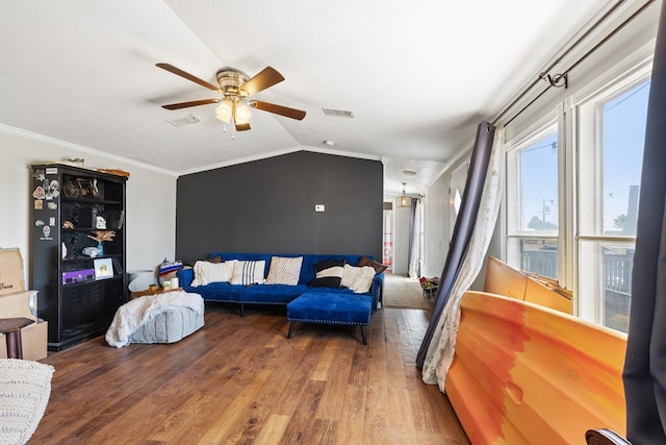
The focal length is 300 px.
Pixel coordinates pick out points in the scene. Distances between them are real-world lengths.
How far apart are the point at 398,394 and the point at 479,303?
98cm

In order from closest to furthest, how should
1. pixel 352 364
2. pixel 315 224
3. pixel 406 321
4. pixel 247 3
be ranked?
1. pixel 247 3
2. pixel 352 364
3. pixel 406 321
4. pixel 315 224

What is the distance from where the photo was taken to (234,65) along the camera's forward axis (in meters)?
2.44

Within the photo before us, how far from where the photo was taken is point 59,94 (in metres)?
2.60

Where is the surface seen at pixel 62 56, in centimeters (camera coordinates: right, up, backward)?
(-191, 117, -215)

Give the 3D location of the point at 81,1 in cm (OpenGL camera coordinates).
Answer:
(-143, 125, -173)

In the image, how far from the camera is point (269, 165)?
17.4 feet

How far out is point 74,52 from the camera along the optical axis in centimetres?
212

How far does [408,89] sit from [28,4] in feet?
7.98

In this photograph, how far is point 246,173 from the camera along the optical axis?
5.36 m

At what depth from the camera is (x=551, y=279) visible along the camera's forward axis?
2.03 metres

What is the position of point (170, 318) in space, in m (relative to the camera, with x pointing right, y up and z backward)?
(-1.75, -1.03, -3.27)

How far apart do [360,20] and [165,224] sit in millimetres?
4771

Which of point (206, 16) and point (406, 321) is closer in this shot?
point (206, 16)

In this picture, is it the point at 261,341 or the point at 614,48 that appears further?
the point at 261,341

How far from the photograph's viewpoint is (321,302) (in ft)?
11.6

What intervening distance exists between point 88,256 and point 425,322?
14.0 feet

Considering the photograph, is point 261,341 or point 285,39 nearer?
point 285,39

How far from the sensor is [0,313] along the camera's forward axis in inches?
105

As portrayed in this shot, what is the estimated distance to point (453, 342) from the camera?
2359mm

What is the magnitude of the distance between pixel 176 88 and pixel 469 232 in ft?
9.46

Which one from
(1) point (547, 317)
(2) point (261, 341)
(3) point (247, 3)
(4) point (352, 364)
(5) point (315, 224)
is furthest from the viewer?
(5) point (315, 224)

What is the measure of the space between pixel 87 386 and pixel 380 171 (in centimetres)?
440
